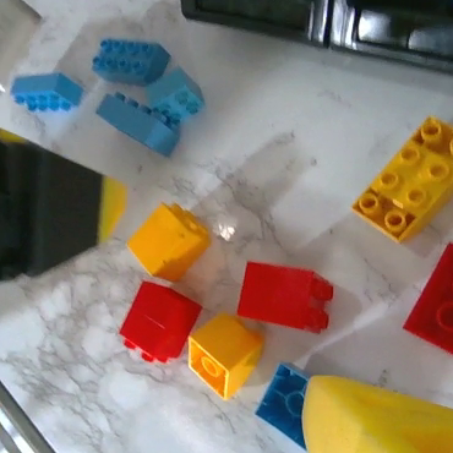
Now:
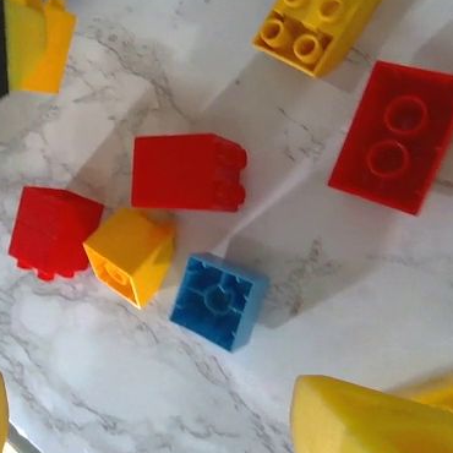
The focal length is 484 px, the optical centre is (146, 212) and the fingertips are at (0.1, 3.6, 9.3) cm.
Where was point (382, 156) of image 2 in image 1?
[449, 314]
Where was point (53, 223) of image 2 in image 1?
[163, 314]
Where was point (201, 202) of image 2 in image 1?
[298, 323]
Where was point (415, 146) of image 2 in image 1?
out of view
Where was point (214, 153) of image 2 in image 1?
[313, 287]
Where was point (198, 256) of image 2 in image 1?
[286, 365]
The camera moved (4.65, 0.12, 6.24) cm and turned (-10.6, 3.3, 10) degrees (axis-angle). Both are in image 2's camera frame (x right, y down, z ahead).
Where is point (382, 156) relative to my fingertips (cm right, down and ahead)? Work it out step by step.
Same point in image 1: (449, 314)
Lens distortion: small, but there's too little parallax to triangulate reliably
Depth ≈ 17.1 cm
Right of the camera = (x − centre x) × depth ÷ focal length = (382 − 146) × 17.1 ÷ 484 = 8.3 cm
Down from the camera = (y − centre y) × depth ÷ focal length = (156 − 212) × 17.1 ÷ 484 = -2.0 cm
From the fingertips = (right, down, depth) − fingertips = (8.3, -2.0, 17.1) − (0.1, 3.6, 9.3) = (8.2, -5.6, 7.8) cm
Would closing now pinch that exact spot? no
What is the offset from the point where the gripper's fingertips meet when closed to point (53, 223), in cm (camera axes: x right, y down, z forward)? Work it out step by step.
Same point in image 1: (163, 314)
Lens distortion: small
Without the rotation = (163, 314) rotated by (10.6, -3.3, -10) degrees = (144, 221)
Disparity in x = 144 − 53 = 91 px
Pixels from centre = 144 − 146 = -2 px
Depth = (focal length × move right − pixels from centre × move ahead) ÷ disparity = (484 × 4.65 − (-2) × 6.24) ÷ 91 = (2250.6 − (-12.48)) ÷ 91 = 2263.08 ÷ 91 = 24.9 cm
Right of the camera = (x − centre x) × depth ÷ focal length = (53 − 146) × 24.9 ÷ 484 = -4.8 cm
Down from the camera = (y − centre y) × depth ÷ focal length = (223 − 212) × 24.9 ÷ 484 = 0.6 cm
From the fingertips = (right, down, depth) − fingertips = (-4.8, 0.6, 24.9) − (0.1, 3.6, 9.3) = (-4.9, -3.0, 15.6) cm
Would closing now pinch that exact spot? no
